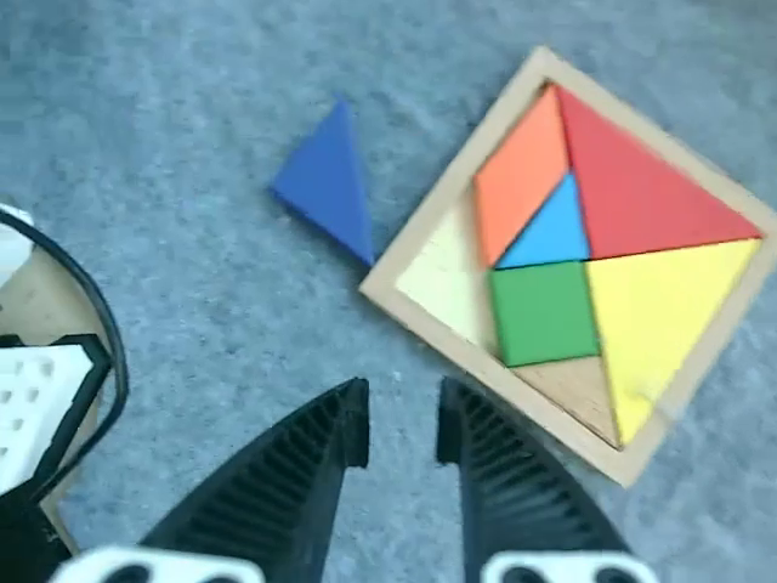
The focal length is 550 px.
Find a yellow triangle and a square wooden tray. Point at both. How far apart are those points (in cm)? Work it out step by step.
Yellow triangle: at (661, 316), depth ≈ 20.1 cm
Square wooden tray: at (459, 176), depth ≈ 20.5 cm
Offset across the image ≈ 9.0 cm
Depth offset = 20.5 - 20.1 = 0.4 cm
Distance = √(offset across the image² + depth offset²) = √(9.0² + 0.4²) = 9.0 cm
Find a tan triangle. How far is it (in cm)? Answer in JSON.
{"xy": [582, 390], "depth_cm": 19.8}
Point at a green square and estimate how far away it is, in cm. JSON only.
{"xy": [543, 313], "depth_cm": 19.9}
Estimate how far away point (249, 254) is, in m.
0.20
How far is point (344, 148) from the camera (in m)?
0.20
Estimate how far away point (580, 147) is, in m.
0.20
